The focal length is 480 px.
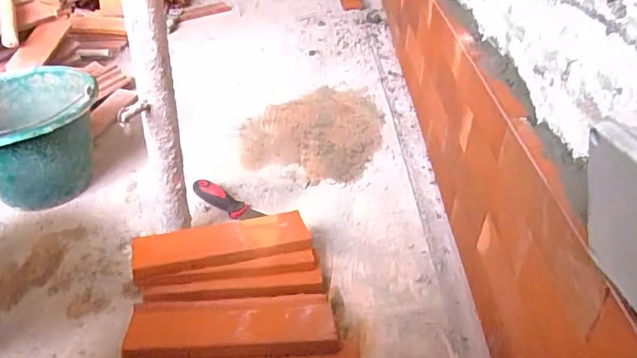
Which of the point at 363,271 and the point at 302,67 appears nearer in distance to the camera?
the point at 363,271

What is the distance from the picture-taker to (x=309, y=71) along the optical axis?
123.2cm

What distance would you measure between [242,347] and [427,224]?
1.219ft

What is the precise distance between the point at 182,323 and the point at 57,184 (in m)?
0.392

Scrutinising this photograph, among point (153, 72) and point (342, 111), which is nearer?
point (153, 72)

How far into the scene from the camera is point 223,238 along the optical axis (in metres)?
0.621

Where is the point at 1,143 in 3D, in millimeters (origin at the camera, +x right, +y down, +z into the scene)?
(-457, -52, 640)

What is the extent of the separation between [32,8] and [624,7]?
1.143m

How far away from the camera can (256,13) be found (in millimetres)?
1578

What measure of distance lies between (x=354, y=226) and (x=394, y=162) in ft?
0.615

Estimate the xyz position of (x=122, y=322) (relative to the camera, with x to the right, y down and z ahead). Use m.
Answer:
(-0.256, 0.188, 0.600)

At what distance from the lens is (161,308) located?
543mm

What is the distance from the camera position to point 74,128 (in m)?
0.714

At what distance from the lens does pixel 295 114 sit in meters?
1.044

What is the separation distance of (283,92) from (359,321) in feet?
2.203

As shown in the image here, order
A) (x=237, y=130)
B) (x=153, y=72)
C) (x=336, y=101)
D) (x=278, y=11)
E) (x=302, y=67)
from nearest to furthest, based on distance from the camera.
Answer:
(x=153, y=72)
(x=237, y=130)
(x=336, y=101)
(x=302, y=67)
(x=278, y=11)

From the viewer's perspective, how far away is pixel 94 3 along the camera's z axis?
1.627 m

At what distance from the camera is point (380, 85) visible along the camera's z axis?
117.7 centimetres

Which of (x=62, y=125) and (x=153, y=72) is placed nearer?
(x=153, y=72)

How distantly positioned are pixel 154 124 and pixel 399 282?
376 millimetres

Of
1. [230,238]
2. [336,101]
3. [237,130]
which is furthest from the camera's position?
[336,101]

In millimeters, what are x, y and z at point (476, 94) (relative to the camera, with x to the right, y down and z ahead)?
(207, -113, 672)

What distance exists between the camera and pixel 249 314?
537mm
